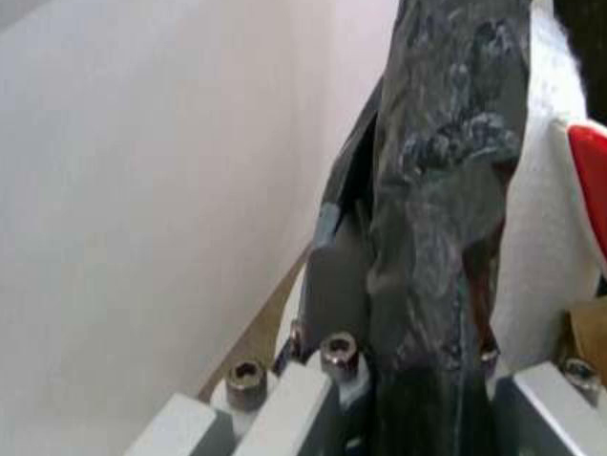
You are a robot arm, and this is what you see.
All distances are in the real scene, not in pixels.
The distance from point <163, 379> to point <235, 346> is 90 millimeters.
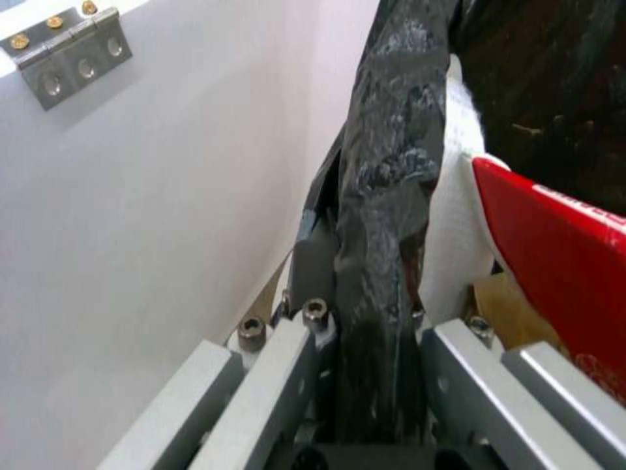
The distance from point <229, 305> to point <180, 350> is 85 millimeters.
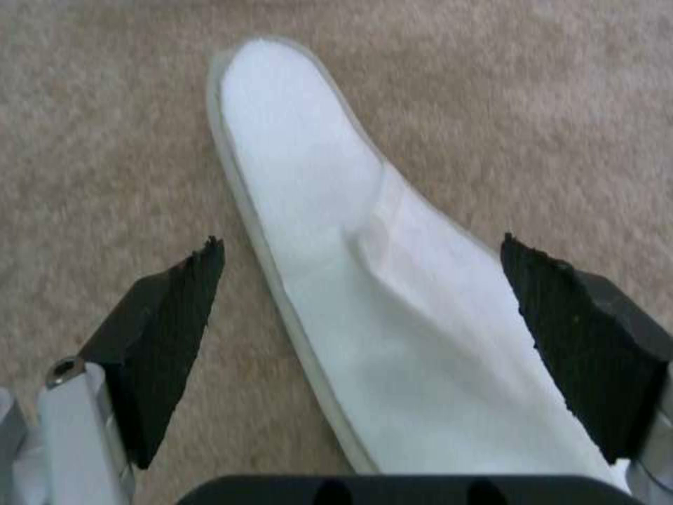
The distance from point <374, 179> to the slipper at <364, 294> is 53 millimeters.
